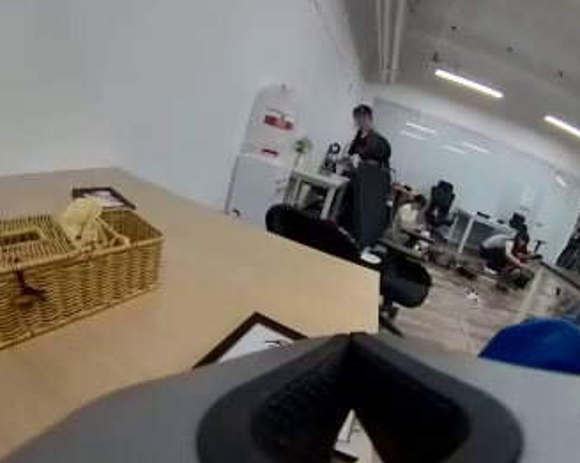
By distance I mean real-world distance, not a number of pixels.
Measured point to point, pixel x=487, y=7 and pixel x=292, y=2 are 287.6 cm apart.
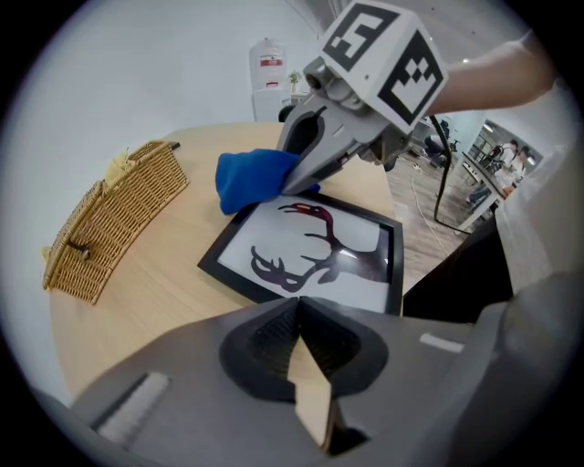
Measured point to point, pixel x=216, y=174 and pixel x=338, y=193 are 17.3 cm apart.
